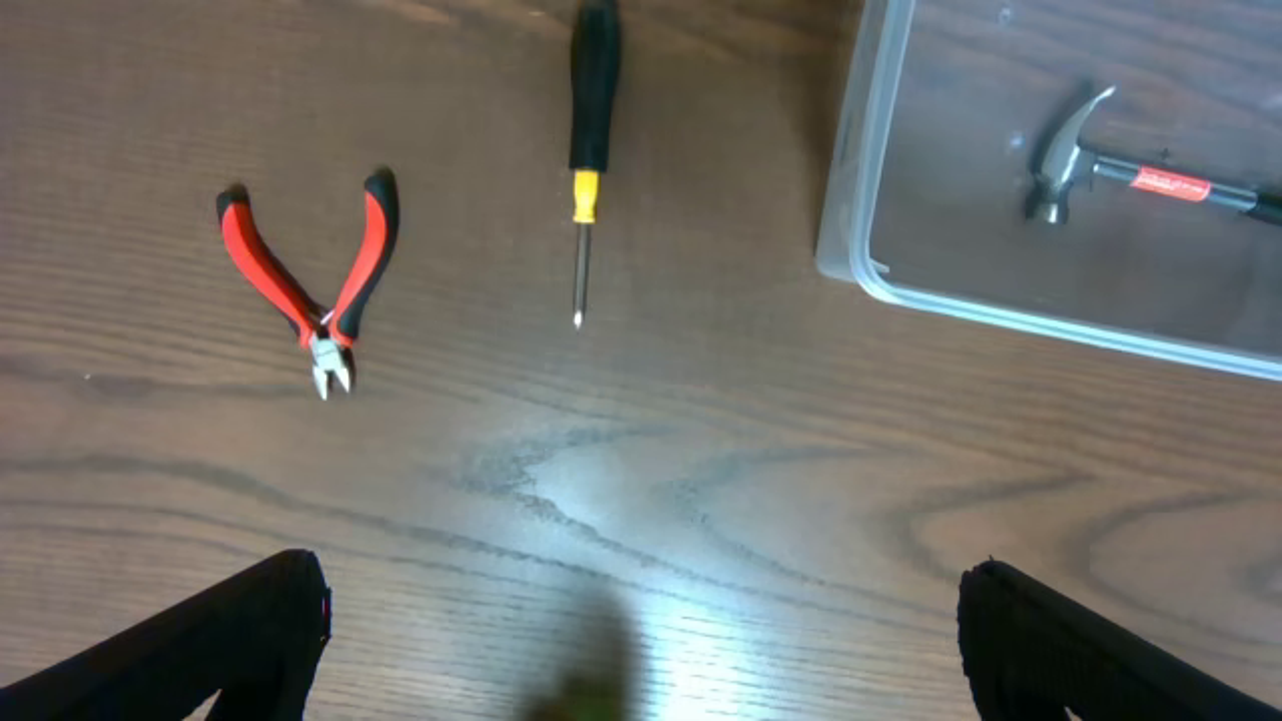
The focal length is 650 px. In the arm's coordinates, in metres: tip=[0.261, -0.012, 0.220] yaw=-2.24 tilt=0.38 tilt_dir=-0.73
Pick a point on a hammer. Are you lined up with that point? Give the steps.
Hammer: at (1056, 171)
Spot straight below the gripper: (633, 391)
Offset right in the image: about 0.206 m
Offset up in the image: about 0.110 m
Image right, in the arm's axes = (cos(yaw), sin(yaw)) = (cos(-2.24), sin(-2.24)) = (-0.620, -0.784)
Image up, in the arm's axes = (-sin(yaw), cos(yaw)) = (0.784, -0.620)
Move = offset right * image right + offset up * image up = 0.206 * (-0.620, -0.784) + 0.110 * (0.784, -0.620) = (-0.041, -0.230) m
Target = tip + move = (0.261, -0.012) + (-0.041, -0.230) = (0.220, -0.242) m
Distance to move = sqrt((-0.041)^2 + (-0.230)^2) = 0.234 m
Lined up (within 0.02 m)? 0.234 >= 0.02, so no
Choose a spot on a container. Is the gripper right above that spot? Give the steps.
Container: at (1150, 279)
Spot straight below the gripper: (633, 391)
Offset right in the image: about 0.259 m
Offset up in the image: about 0.058 m
Image right, in the arm's axes = (cos(yaw), sin(yaw)) = (cos(-2.24), sin(-2.24)) = (-0.620, -0.784)
Image up, in the arm's axes = (-sin(yaw), cos(yaw)) = (0.784, -0.620)
Move = offset right * image right + offset up * image up = 0.259 * (-0.620, -0.784) + 0.058 * (0.784, -0.620) = (-0.115, -0.239) m
Target = tip + move = (0.261, -0.012) + (-0.115, -0.239) = (0.146, -0.251) m
Distance to move = sqrt((-0.115)^2 + (-0.239)^2) = 0.265 m
Lined up (within 0.02 m)? 0.265 >= 0.02, so no
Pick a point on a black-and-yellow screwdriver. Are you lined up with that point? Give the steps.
Black-and-yellow screwdriver: at (597, 39)
Spot straight below the gripper: (633, 391)
Offset right in the image: about -0.018 m
Offset up in the image: about 0.167 m
Image right, in the arm's axes = (cos(yaw), sin(yaw)) = (cos(-2.24), sin(-2.24)) = (-0.620, -0.784)
Image up, in the arm's axes = (-sin(yaw), cos(yaw)) = (0.784, -0.620)
Move = offset right * image right + offset up * image up = -0.018 * (-0.620, -0.784) + 0.167 * (0.784, -0.620) = (0.142, -0.089) m
Target = tip + move = (0.261, -0.012) + (0.142, -0.089) = (0.403, -0.101) m
Distance to move = sqrt(0.142^2 + (-0.089)^2) = 0.168 m
Lined up (within 0.02 m)? 0.168 >= 0.02, so no
